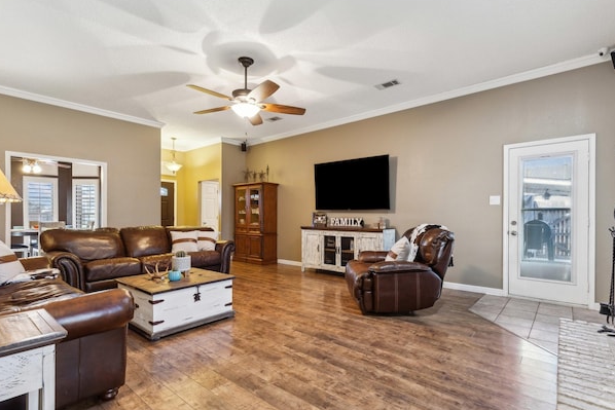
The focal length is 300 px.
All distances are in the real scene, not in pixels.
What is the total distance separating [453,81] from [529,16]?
1375mm

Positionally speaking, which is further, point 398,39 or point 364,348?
point 398,39

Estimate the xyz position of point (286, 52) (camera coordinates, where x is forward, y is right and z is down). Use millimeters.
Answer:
(3341, -236, -1679)

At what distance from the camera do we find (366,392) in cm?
195

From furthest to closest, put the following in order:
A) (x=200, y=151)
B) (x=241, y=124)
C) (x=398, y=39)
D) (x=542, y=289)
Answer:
(x=200, y=151)
(x=241, y=124)
(x=542, y=289)
(x=398, y=39)

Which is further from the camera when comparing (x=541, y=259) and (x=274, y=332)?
(x=541, y=259)

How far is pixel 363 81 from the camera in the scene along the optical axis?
4132 mm

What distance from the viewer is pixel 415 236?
12.5 ft

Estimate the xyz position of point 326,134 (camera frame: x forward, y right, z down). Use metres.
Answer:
(6.11, 0.38, -1.43)

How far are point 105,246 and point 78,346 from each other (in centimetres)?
293

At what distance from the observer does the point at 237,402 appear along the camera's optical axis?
1.83 m

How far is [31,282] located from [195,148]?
572 cm

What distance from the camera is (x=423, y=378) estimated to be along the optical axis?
6.90ft

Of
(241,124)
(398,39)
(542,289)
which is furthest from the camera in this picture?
(241,124)

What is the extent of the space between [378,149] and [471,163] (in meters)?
1.50

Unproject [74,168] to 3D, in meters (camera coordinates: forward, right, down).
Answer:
(5.83, -4.55, -0.72)

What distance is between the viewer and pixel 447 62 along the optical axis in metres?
3.60

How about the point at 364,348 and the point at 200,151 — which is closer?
the point at 364,348

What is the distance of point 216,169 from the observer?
24.2 ft

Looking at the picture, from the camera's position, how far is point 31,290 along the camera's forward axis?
2482 millimetres

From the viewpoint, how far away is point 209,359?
2354 mm

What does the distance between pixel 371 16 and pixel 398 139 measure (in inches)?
103

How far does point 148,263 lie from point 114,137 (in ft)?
9.40
